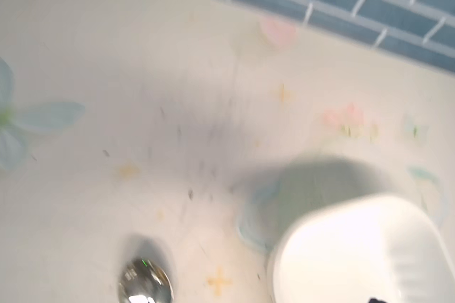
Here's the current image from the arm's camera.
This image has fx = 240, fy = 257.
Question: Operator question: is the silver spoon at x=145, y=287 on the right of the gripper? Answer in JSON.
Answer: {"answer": false}

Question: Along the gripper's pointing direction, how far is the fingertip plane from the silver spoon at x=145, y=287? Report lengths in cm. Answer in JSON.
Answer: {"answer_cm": 6.6}

